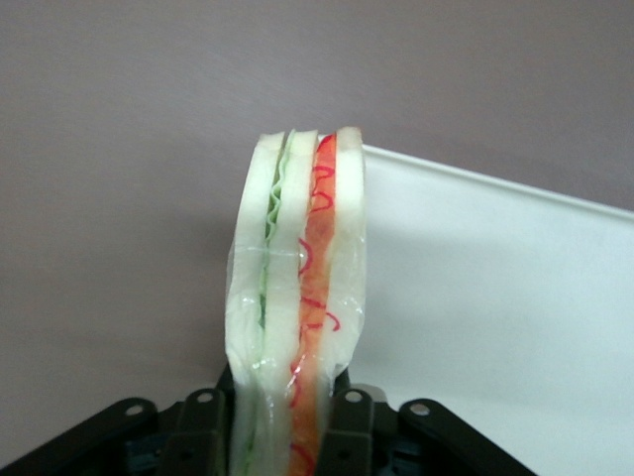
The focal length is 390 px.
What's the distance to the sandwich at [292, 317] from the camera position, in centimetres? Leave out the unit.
12.9
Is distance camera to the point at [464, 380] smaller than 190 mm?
nope
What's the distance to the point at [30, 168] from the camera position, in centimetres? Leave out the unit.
24.1
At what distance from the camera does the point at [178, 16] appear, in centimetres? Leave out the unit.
22.8
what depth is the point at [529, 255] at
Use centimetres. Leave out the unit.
26.4
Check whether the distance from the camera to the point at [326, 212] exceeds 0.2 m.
nope
